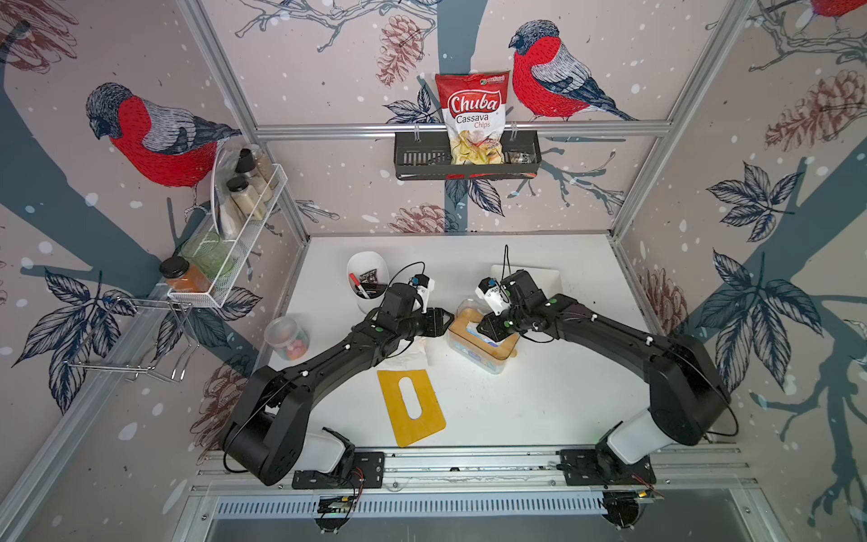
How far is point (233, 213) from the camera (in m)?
0.75
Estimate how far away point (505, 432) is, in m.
0.80
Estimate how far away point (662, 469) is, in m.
0.76
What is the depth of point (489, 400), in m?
0.85
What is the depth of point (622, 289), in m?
1.08
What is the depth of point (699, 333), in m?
0.89
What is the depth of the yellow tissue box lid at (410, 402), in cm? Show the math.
True size ≈ 13.3 cm
Edges: (385, 410), (436, 393)
Size in pixels = sqrt((436 - 385)^2 + (410 - 393)^2) = 54 px
Focal length ≈ 330 px
Depth = focal length * true size / size in pixels = 330 * 13.3 / 54 = 81.3 cm
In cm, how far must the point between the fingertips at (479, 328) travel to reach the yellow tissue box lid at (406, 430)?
30.7
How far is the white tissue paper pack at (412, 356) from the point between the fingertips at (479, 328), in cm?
19.0
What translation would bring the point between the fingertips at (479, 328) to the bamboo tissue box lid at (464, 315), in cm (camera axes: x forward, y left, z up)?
7.4, 3.5, 2.0
